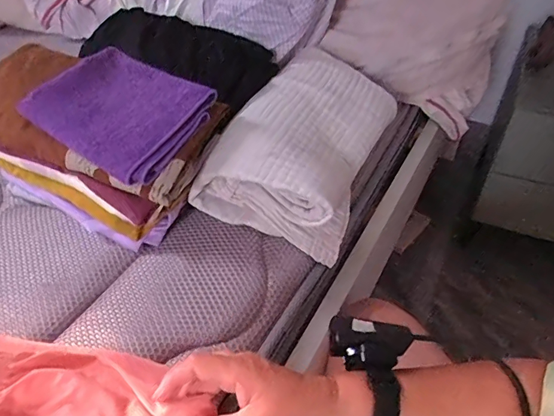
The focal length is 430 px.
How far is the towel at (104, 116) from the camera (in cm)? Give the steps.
Edge pixels: (35, 89), (163, 171)
Actual span: about 16.5 cm
Span in pixels = sqrt((163 - 35)^2 + (171 - 89)^2) = 152 px
Distance = focal length * actual span / span in pixels = 430 * 16.5 / 152 = 46.7 cm
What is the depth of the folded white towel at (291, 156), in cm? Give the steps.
Edge pixels: (336, 58), (262, 232)
Actual span: about 24.4 cm
Span in pixels = sqrt((336 - 262)^2 + (232 - 58)^2) = 189 px
Distance = focal length * actual span / span in pixels = 430 * 24.4 / 189 = 55.5 cm
